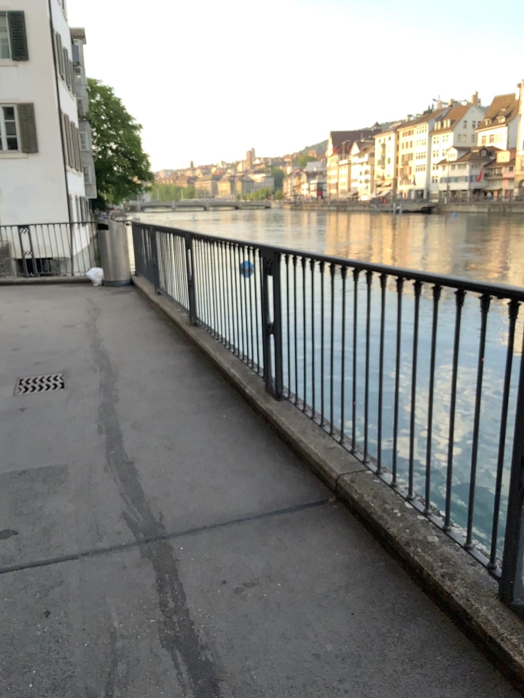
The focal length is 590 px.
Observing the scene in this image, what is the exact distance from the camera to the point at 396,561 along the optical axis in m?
2.32

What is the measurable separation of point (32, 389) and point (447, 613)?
3710 mm

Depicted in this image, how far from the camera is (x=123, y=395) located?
4.49 meters

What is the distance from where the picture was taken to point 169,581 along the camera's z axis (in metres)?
2.26

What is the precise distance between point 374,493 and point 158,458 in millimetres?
1315

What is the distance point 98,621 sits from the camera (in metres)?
2.05

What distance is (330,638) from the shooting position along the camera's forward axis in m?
1.95

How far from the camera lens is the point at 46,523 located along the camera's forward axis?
2.69 metres

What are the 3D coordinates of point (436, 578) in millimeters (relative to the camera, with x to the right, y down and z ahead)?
(607, 808, 2053)

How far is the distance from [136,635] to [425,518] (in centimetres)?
117

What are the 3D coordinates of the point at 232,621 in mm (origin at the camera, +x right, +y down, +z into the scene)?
(-108, 952, 2035)

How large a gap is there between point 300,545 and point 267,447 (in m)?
1.03

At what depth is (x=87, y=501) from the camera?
9.41 feet

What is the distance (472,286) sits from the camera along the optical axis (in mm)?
1866

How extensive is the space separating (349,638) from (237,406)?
2.34 metres

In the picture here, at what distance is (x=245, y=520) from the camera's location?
2.66 metres

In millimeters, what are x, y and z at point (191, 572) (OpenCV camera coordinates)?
(-283, 886, 2305)
